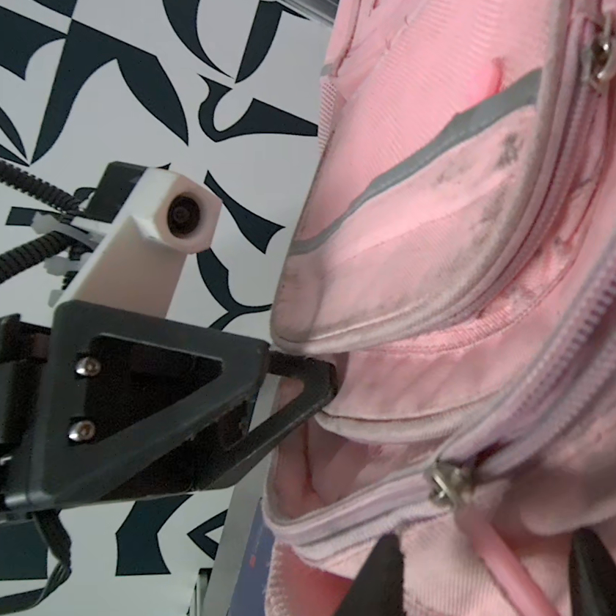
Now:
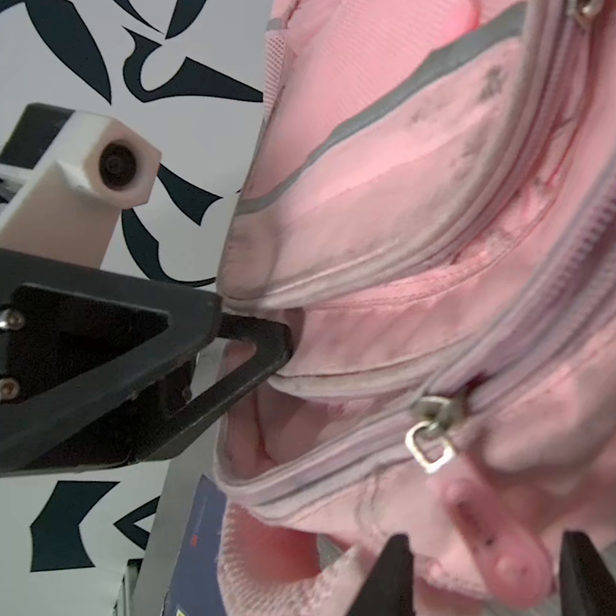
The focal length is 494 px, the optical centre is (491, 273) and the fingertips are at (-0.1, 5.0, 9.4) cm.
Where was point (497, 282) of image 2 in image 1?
[517, 342]
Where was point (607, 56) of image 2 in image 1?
out of view
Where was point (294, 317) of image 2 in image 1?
[339, 357]
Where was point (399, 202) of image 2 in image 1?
[425, 261]
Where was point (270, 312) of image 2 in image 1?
[315, 355]
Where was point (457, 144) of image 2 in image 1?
[477, 208]
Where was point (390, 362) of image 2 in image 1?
[419, 414]
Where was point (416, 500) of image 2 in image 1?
[437, 560]
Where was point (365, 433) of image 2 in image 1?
[389, 488]
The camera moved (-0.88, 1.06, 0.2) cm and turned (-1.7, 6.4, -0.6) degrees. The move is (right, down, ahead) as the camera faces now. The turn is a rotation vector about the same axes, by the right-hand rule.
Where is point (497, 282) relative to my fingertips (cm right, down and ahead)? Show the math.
Match in image 1: (517, 342)
Lens distortion: small, but non-square pixels can throw off triangulation
Estimated depth ≈ 12.4 cm
Right of the camera = (x − centre x) × depth ÷ focal length = (497 − 491) × 12.4 ÷ 494 = 0.2 cm
Down from the camera = (y − centre y) × depth ÷ focal length = (282 − 273) × 12.4 ÷ 494 = 0.2 cm
From the fingertips = (right, down, depth) − fingertips = (0.2, 0.2, 12.4) − (-0.1, 5.0, 9.4) = (0.3, -4.8, 3.0) cm
If I closed now, would that point be between the fingertips? no
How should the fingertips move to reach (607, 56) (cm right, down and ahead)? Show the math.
Match in image 1: out of view, so can't triangulate
Estimated depth ≈ 11.7 cm
Right of the camera ≈ 2.8 cm
Down from the camera ≈ -4.8 cm
From the fingertips = (right, down, depth) − fingertips = (2.8, -4.8, 11.7) − (-0.1, 5.0, 9.4) = (2.9, -9.8, 2.3) cm
If I closed now, would that point be between the fingertips? no
